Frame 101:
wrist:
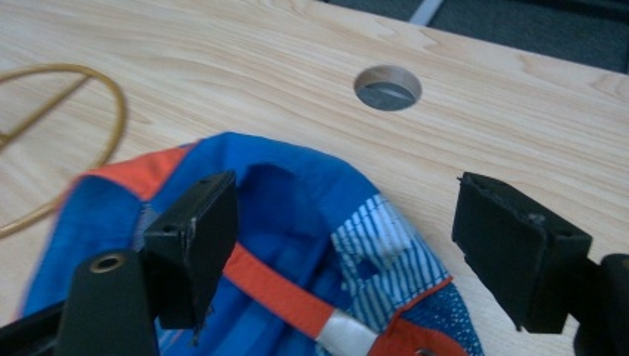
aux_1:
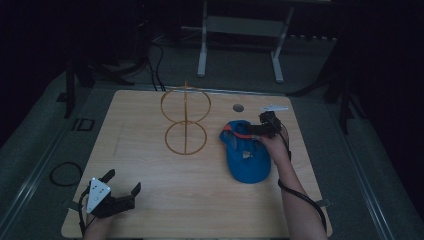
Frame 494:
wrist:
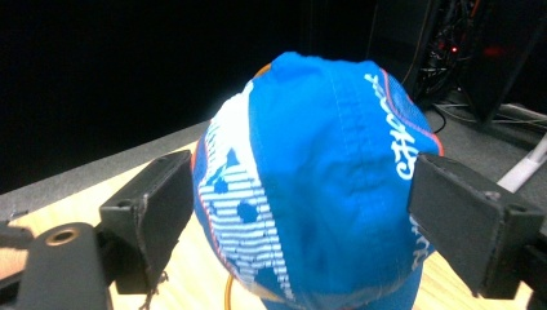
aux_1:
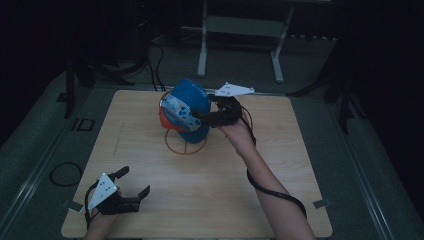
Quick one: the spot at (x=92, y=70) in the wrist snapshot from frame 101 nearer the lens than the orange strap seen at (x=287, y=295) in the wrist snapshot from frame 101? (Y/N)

N

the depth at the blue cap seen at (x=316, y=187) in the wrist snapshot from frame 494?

It's about 128mm away.

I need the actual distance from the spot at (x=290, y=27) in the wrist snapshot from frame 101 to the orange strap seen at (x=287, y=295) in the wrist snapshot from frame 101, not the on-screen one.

Close to 236mm.

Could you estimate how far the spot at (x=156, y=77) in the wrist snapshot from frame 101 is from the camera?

257mm.

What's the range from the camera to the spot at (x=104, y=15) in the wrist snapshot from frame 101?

Close to 311mm.

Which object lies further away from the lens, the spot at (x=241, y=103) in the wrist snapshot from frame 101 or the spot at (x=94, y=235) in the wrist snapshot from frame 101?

The spot at (x=241, y=103) in the wrist snapshot from frame 101 lies farther out.

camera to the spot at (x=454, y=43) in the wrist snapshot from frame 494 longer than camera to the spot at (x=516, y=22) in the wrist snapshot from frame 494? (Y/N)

Y

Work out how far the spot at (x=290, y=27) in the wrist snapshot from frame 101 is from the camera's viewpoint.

It's 285mm away.

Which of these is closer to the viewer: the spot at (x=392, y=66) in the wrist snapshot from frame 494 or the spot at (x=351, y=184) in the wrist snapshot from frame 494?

It's the spot at (x=351, y=184) in the wrist snapshot from frame 494.

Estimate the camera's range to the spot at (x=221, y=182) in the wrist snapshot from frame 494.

That's 139mm.

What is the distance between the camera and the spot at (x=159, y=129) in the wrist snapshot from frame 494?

Roughly 1333mm.

